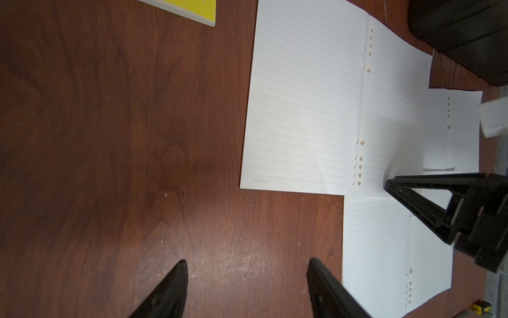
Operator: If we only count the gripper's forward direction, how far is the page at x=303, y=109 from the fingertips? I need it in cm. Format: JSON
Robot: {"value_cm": 12.6}
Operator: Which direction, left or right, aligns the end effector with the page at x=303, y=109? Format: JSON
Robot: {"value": "right"}
